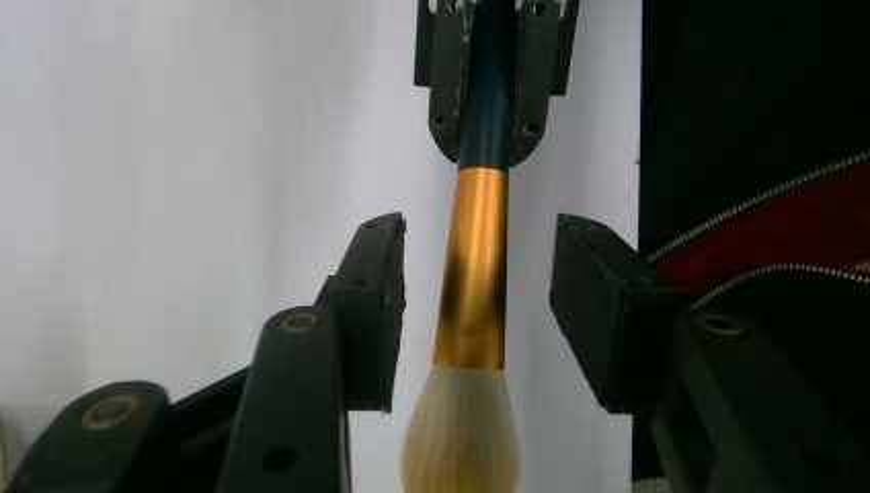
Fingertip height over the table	11.4 cm
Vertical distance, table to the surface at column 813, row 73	2.5 cm
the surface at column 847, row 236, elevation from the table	4.9 cm
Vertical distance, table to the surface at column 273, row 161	0.0 cm
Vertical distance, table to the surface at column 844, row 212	4.6 cm
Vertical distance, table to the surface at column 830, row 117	3.0 cm
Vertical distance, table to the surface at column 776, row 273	2.7 cm
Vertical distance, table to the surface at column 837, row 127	3.2 cm
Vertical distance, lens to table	22.3 cm
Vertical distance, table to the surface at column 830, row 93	2.9 cm
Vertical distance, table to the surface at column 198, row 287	0.0 cm
